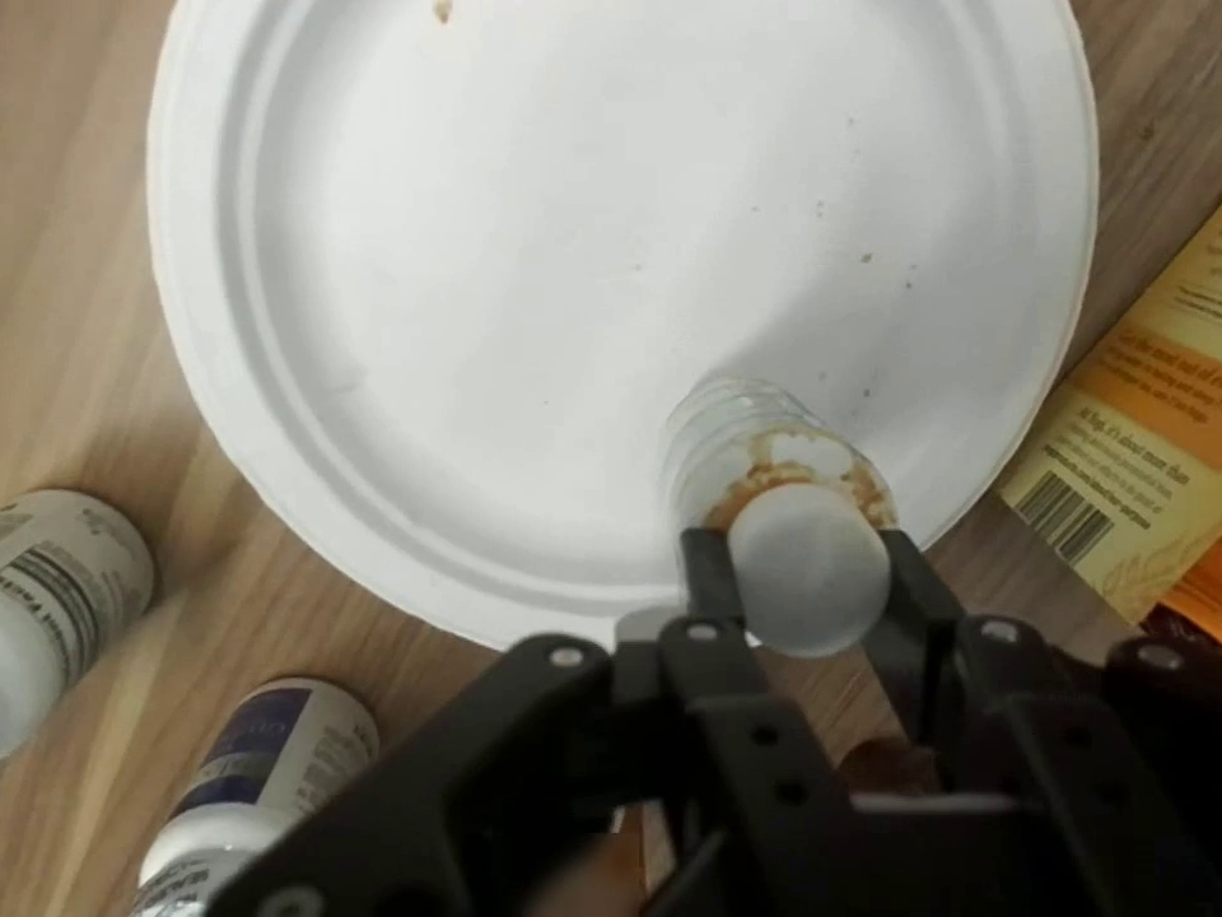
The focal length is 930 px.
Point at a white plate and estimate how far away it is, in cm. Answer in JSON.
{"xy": [574, 280], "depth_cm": 23.8}
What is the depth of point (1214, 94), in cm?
22.6
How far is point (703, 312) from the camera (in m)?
0.24
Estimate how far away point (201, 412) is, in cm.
25.2
